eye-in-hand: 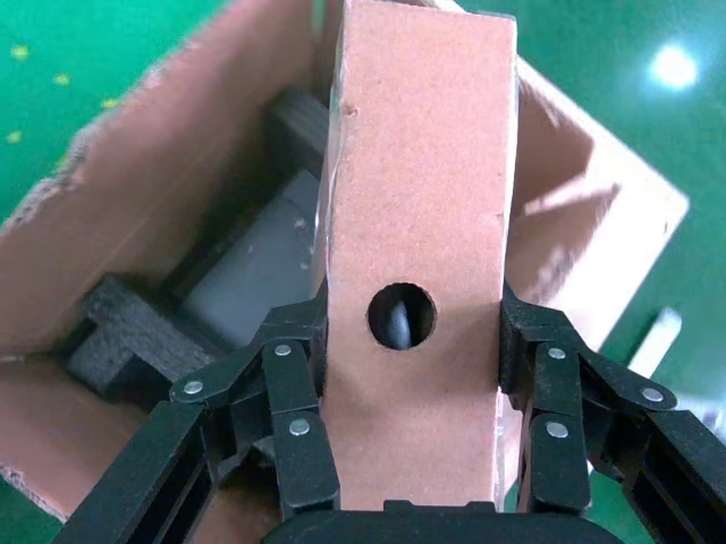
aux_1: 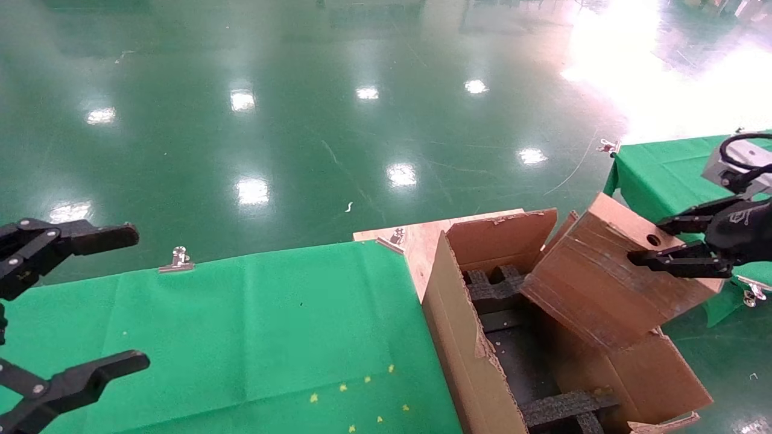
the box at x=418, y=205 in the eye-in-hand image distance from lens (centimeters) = 13.5
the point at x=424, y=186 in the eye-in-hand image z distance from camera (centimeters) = 13.5
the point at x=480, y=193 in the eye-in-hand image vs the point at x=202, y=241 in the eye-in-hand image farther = point at x=202, y=241 in the eye-in-hand image
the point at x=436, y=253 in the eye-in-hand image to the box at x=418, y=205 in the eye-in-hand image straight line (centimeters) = 1.4
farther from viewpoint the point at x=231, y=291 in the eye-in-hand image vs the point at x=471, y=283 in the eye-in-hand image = point at x=231, y=291 in the eye-in-hand image
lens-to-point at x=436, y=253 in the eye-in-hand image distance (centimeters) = 13.5
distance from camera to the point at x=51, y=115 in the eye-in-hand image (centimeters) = 51.9
